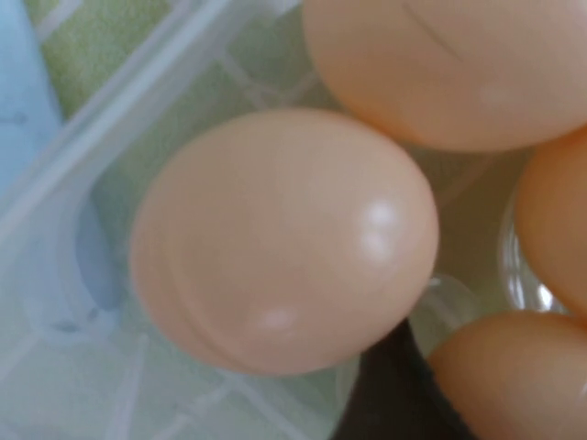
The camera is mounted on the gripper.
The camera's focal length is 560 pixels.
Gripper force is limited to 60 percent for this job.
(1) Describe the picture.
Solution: A close-up of several brown eggs in a clear plastic container, with a light blue plastic piece at the left and a green surface with pale lines beneath.
(2) In this picture, how far from the camera is the spot at pixel (256, 346)? A rough figure will do.
Solution: 8 cm or so.
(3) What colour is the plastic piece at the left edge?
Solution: Light blue
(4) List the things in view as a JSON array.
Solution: ["eggs", "clear plastic container", "light blue plastic piece", "dark object", "green surface with pale lines"]
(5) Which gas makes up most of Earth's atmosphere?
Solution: Nitrogen
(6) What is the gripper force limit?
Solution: 60 percent
